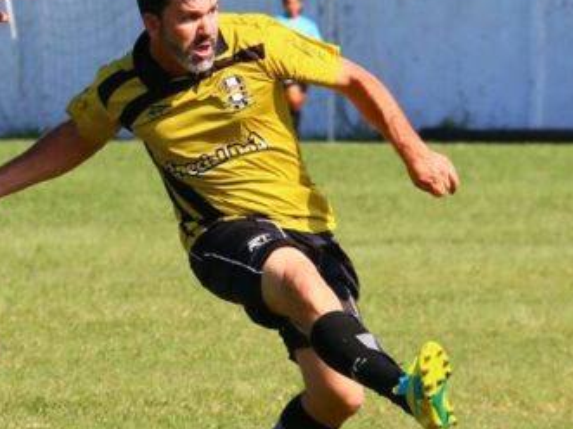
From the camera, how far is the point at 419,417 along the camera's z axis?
1203 cm

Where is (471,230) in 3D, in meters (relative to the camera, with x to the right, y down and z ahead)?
(1.41, 0.13, 34.72)

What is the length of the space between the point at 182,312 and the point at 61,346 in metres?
2.87

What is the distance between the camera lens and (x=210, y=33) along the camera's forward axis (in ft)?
45.3

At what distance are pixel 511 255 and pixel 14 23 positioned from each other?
32655mm

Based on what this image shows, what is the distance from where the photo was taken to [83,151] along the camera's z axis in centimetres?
1466

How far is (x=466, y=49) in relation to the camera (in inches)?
2345

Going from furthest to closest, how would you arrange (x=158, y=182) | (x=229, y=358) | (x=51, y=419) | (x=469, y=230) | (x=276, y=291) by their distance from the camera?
(x=158, y=182)
(x=469, y=230)
(x=229, y=358)
(x=51, y=419)
(x=276, y=291)

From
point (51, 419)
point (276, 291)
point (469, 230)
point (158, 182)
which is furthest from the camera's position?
point (158, 182)

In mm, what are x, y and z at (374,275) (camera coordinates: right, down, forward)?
(554, 386, 28508)

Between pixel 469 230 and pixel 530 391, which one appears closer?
pixel 530 391

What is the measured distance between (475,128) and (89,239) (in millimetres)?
27555

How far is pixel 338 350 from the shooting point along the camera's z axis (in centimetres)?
1273

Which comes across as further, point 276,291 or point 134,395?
point 134,395

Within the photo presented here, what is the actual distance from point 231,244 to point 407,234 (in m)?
20.3

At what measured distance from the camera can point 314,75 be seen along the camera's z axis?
14118 mm

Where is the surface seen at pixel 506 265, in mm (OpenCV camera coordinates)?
(1445, 336, 29901)

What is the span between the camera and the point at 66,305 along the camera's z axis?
81.7ft

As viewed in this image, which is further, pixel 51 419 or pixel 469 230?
pixel 469 230

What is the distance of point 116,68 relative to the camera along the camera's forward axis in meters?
14.5

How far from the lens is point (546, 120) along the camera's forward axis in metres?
59.2

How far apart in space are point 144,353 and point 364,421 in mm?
3437

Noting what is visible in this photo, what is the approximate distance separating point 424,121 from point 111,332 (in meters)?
37.7
